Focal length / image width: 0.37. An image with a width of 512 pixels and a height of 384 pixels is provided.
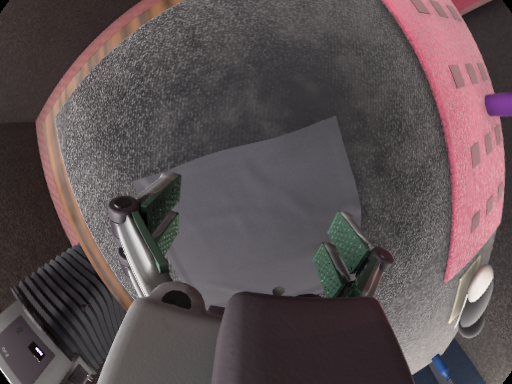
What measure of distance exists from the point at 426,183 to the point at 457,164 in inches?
3.35

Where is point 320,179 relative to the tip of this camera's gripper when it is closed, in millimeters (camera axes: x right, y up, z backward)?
(84, 39, -98)

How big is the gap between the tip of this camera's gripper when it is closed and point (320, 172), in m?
0.14

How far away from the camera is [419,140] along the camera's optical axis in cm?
21.3

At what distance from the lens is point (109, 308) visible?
452 millimetres

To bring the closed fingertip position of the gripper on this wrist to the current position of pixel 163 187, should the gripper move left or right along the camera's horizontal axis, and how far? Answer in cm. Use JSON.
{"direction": "left", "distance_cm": 5.1}

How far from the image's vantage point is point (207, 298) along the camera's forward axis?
28.7 centimetres

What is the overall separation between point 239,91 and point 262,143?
0.245ft

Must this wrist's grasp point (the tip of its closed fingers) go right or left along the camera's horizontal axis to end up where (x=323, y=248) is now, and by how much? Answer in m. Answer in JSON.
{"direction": "right", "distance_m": 0.053}

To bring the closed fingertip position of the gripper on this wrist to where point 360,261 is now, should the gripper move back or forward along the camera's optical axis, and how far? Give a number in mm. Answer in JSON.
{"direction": "back", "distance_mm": 42}

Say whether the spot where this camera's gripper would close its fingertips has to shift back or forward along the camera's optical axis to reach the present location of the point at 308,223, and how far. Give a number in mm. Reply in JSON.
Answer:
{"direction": "forward", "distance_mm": 111}

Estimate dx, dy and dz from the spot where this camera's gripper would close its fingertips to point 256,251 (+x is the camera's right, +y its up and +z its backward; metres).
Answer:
(0.001, -0.062, -0.125)

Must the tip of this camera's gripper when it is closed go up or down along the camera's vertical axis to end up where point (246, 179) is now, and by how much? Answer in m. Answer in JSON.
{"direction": "up", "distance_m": 0.039}

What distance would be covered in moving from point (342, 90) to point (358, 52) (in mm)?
76

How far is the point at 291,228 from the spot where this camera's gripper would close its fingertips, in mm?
127

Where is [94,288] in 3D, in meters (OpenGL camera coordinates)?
(-0.539, -0.322, -0.404)

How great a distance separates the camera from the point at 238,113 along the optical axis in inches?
8.74

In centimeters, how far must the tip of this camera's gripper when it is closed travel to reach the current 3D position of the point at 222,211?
12.1

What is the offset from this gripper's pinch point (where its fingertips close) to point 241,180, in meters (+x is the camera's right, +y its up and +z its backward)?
(-0.018, 0.038, -0.103)

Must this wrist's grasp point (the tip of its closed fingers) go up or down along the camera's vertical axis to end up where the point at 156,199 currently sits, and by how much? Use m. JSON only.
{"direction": "up", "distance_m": 0.019}
